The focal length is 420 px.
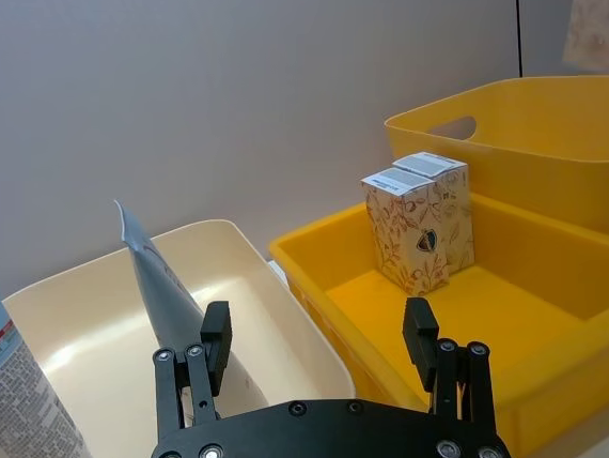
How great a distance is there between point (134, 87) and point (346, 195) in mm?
268

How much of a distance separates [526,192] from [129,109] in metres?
0.36

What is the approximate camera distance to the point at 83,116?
402 mm

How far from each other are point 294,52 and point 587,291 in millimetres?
353

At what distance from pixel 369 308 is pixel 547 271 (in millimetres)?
143

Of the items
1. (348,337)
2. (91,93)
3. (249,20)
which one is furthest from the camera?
(249,20)

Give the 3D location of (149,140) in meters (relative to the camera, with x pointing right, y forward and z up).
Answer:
(-0.159, 0.430, 0.090)

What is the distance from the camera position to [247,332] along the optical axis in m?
0.39

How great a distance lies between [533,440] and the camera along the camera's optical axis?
8.44 inches

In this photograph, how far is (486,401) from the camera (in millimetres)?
139

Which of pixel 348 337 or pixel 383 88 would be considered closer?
pixel 348 337

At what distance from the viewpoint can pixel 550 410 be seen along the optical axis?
0.676 ft

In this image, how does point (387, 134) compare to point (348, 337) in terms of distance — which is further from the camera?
point (387, 134)

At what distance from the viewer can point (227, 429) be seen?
11.9cm

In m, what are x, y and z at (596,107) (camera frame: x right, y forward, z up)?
(0.314, 0.450, 0.130)

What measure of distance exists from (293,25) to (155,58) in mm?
147

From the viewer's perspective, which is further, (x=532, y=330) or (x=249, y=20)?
(x=249, y=20)

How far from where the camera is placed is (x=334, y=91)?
0.48 m

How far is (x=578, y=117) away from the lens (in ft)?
1.54

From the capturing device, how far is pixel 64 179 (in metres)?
0.41

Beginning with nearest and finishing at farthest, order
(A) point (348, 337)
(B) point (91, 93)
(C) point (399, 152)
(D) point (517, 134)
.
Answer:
1. (A) point (348, 337)
2. (B) point (91, 93)
3. (C) point (399, 152)
4. (D) point (517, 134)

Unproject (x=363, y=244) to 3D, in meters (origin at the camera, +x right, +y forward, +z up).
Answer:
(0.058, 0.409, -0.015)

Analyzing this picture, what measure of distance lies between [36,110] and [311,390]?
1.150 ft
